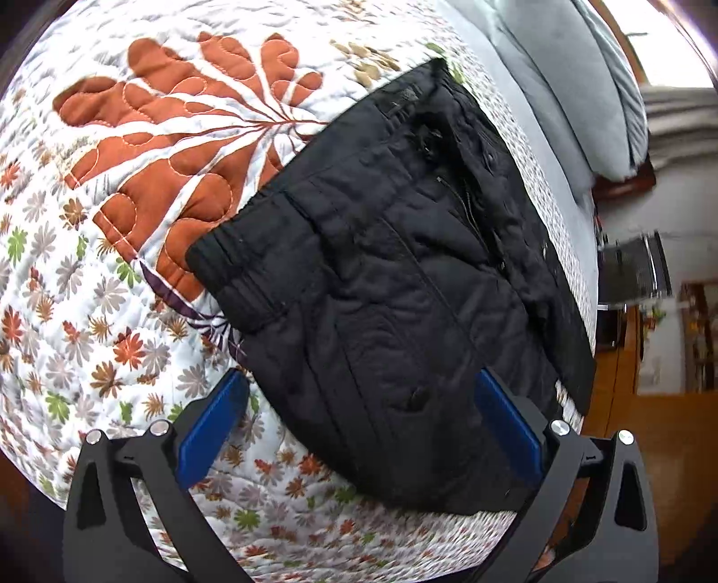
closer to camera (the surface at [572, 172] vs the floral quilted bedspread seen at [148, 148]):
The floral quilted bedspread seen at [148, 148].
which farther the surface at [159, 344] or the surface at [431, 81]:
The surface at [431, 81].
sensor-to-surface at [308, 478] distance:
0.114 meters.
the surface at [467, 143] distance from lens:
0.225 meters.
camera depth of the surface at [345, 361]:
0.119 meters.
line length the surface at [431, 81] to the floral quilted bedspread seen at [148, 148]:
0.248 meters.
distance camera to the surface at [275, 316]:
0.100 meters.
